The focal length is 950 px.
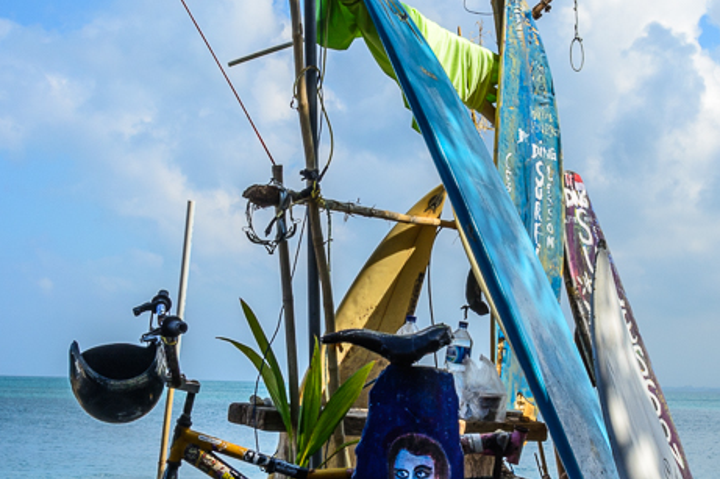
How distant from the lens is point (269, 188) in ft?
17.4

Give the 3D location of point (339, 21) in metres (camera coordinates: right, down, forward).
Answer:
(-0.11, -1.32, 5.74)

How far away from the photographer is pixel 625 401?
449 centimetres

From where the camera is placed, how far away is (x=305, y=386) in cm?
431

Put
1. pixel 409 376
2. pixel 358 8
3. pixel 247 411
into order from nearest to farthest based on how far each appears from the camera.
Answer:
pixel 409 376 → pixel 247 411 → pixel 358 8

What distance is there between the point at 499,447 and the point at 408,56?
2127 millimetres

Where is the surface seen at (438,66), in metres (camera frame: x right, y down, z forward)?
(0.45, -0.98, 5.33)

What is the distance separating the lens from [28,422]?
3915 cm

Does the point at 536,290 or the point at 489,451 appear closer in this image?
the point at 489,451

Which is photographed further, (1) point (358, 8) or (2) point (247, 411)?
(1) point (358, 8)

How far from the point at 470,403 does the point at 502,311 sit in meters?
0.61

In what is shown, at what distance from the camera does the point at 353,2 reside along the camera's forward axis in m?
5.60

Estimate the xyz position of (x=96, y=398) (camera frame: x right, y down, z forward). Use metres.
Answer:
(-1.03, 0.63, 4.10)

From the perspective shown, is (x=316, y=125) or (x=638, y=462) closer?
(x=638, y=462)

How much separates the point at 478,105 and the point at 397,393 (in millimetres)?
3755

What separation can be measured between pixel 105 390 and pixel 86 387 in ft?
0.26

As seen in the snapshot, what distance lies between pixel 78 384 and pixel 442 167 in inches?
68.0

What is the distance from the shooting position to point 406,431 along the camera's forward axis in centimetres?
351

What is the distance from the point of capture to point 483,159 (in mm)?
5039

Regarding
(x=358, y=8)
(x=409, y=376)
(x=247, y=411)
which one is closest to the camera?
(x=409, y=376)

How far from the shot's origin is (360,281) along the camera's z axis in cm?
681

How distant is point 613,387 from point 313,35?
241cm

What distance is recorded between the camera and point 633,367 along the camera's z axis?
507cm
